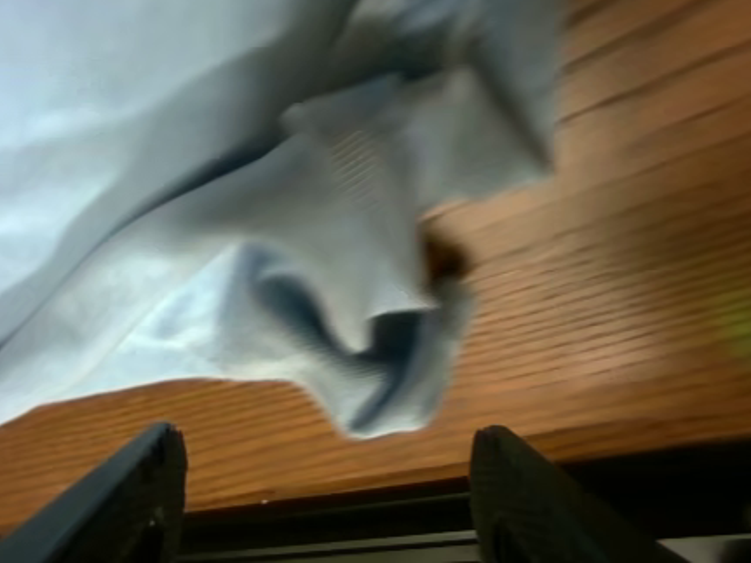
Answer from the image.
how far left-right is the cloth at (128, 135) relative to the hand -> 4.4 cm to the left.
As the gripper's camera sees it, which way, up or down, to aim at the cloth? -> Up.
